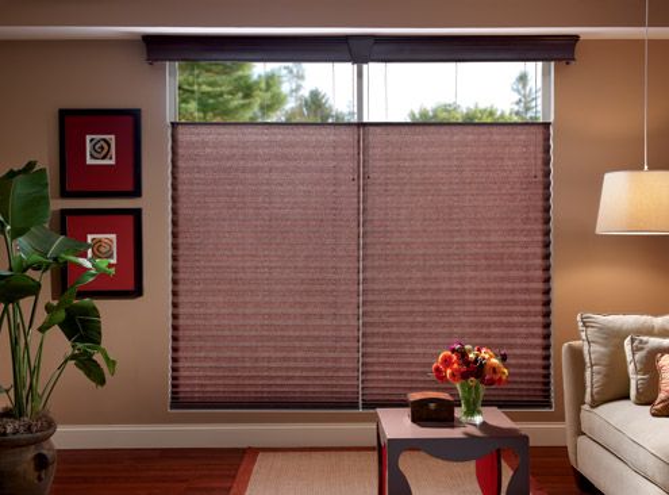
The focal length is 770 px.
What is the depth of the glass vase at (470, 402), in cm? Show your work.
Edge pixels: (470, 379), (470, 424)
True span: about 19.6 cm
Span in pixels = 424 - 379 = 45 px
Distance = focal length * true span / span in pixels = 770 * 19.6 / 45 = 335.4 cm
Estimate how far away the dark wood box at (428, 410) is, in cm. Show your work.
Edge pixels: (408, 407), (454, 407)
True span: about 19.8 cm
Span in pixels = 454 - 408 = 46 px
Distance = focal length * true span / span in pixels = 770 * 19.8 / 46 = 331.4 cm
